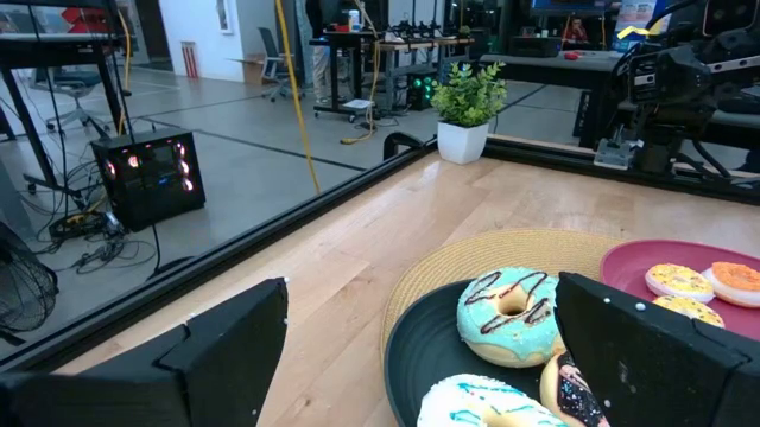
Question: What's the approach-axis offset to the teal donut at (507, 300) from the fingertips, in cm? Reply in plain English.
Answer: The teal donut at (507, 300) lies ahead of the gripper tips, along the gripper axis, by 14.8 centimeters.

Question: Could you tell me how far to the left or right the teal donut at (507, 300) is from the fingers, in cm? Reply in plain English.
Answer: To line the gripper up with the teal donut at (507, 300), it needs to move 8.1 centimeters to the right.

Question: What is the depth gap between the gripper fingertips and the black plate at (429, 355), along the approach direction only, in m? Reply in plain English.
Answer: In the pointing direction, the distance still to close between the jaws and the black plate at (429, 355) is 0.127 meters.

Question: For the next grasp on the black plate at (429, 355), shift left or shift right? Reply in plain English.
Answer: The lateral correction needed for the black plate at (429, 355) is to the right.

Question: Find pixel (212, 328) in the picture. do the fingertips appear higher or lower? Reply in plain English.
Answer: The fingertips are higher in the picture.

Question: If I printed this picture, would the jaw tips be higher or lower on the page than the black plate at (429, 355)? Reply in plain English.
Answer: In the picture, the jaw tips appear higher than the black plate at (429, 355).

